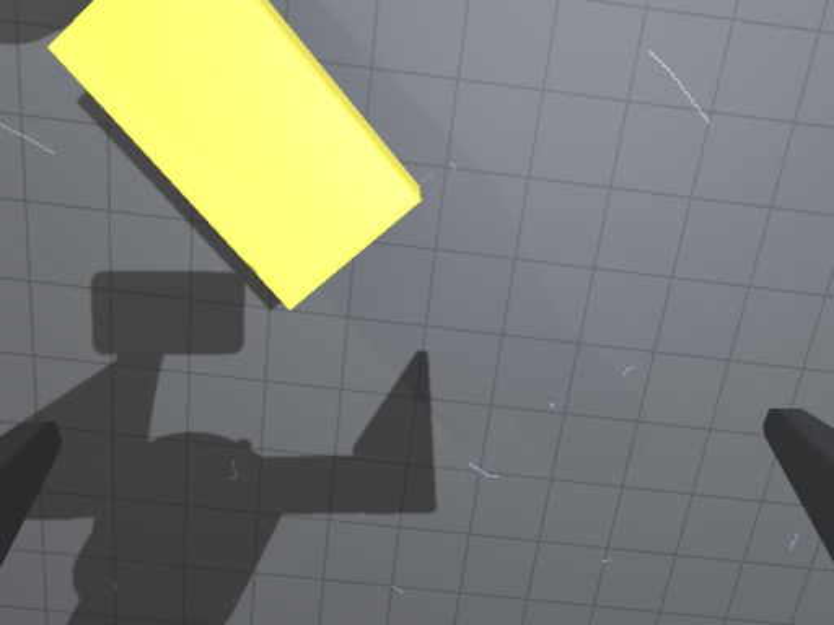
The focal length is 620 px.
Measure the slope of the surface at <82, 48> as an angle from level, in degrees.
0 degrees
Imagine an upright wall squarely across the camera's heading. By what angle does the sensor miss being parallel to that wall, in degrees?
74 degrees
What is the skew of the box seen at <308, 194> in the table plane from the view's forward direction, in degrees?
38 degrees
